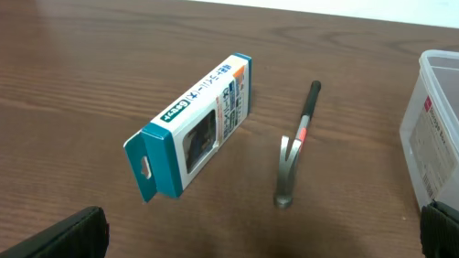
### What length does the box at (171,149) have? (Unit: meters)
0.146

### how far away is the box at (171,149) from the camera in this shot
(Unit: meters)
0.226

